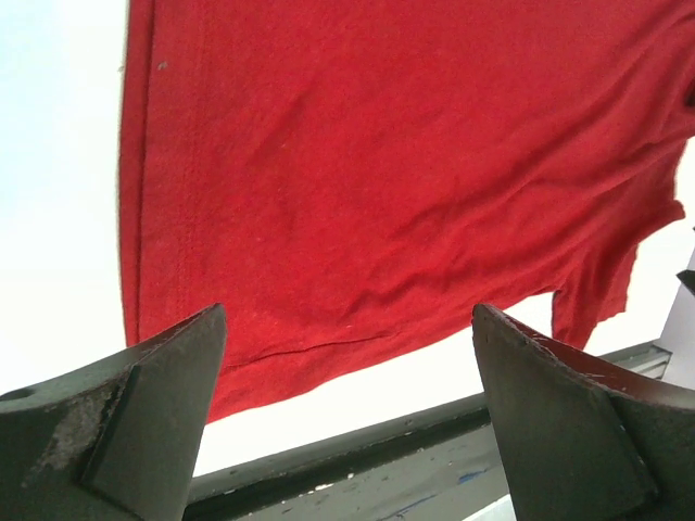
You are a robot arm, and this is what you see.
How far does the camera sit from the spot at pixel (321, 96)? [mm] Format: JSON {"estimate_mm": 222}
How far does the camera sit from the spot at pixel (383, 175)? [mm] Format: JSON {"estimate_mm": 259}
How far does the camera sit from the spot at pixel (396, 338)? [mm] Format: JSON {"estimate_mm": 304}
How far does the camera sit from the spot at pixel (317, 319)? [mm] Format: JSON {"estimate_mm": 258}
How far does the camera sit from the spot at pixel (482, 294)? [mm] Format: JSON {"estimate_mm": 345}
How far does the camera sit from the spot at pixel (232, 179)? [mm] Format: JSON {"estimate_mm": 208}
